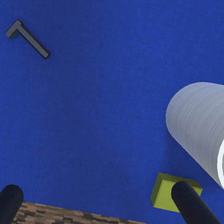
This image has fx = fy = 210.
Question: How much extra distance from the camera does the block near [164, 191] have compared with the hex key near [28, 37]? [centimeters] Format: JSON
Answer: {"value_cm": 3.4}

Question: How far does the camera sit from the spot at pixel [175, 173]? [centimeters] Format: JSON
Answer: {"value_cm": 25.5}

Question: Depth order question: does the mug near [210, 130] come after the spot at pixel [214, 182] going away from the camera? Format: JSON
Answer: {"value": false}

